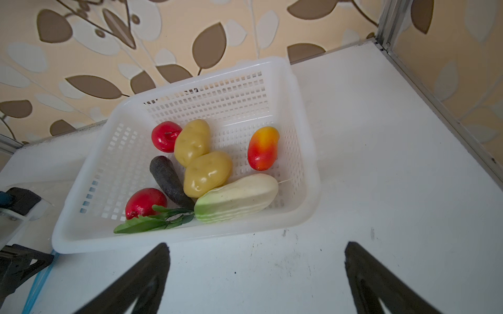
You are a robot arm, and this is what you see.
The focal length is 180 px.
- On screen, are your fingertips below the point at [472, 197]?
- yes
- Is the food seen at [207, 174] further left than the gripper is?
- yes
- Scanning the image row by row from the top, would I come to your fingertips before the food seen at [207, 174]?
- no
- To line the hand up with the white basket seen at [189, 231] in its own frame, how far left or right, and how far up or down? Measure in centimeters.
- left: 7.2 centimeters, down: 6.8 centimeters
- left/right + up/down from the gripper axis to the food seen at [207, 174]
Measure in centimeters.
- left: 7.6 centimeters, down: 6.6 centimeters
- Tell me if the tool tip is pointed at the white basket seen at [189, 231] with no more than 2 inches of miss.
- no
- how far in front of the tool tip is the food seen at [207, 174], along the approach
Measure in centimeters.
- 17.2 centimeters
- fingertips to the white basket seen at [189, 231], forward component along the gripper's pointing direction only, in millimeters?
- 73 millimeters
